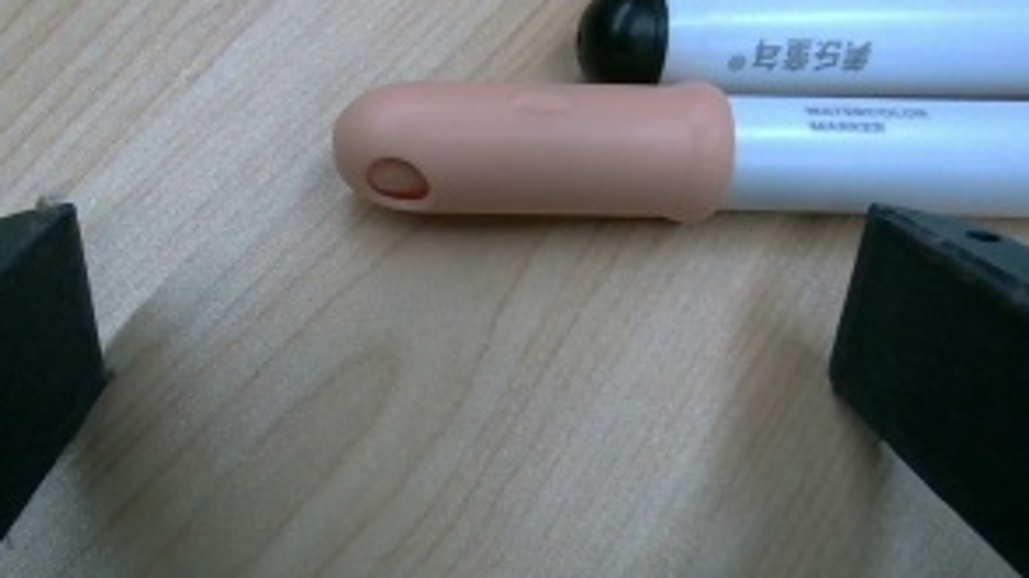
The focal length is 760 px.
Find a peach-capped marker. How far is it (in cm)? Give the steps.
Position in the image: (680, 152)
Opposite edges: (742, 99), (742, 208)
Span in the image = 208 - 99 = 109 px
Actual span ~ 1.3 cm
Distance from the camera = focal length * actual span / span in the image = 760 * 1.3 / 109 = 9.1 cm
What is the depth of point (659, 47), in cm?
9.7
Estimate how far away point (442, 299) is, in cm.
9.8
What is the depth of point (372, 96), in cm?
9.1
